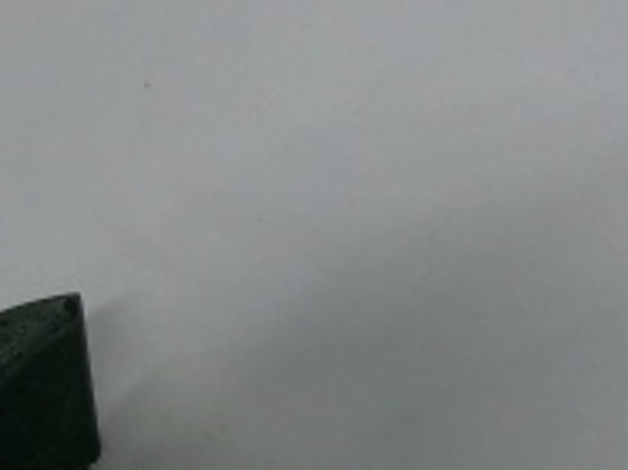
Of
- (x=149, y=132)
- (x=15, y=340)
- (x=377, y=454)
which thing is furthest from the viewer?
(x=149, y=132)

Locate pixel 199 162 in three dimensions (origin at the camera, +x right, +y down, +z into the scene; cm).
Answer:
(-1.9, -1.2, 12.6)

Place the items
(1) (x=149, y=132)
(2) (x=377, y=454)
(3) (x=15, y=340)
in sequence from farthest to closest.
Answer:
(1) (x=149, y=132) > (2) (x=377, y=454) > (3) (x=15, y=340)

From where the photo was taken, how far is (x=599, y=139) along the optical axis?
123 mm

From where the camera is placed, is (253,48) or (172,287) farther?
(253,48)

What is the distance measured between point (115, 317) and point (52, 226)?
0.066ft

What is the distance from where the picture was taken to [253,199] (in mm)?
121

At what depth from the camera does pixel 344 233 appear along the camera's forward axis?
0.118m

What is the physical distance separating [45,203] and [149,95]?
26mm

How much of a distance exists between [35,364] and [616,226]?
0.288ft

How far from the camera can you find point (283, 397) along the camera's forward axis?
0.106 m

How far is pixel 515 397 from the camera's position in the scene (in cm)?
10.3

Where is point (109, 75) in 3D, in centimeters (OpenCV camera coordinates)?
(-3.6, -2.8, 13.6)

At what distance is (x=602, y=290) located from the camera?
110mm

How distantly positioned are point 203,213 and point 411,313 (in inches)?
1.49

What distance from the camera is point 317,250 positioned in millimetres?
117

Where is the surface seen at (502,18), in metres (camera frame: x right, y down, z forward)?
(0.036, -0.041, 0.137)

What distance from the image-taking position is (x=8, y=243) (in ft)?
0.396

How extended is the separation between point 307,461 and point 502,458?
2.7cm

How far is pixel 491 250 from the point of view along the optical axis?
11.4 centimetres

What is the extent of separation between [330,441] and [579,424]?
36 millimetres

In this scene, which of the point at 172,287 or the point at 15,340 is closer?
the point at 15,340
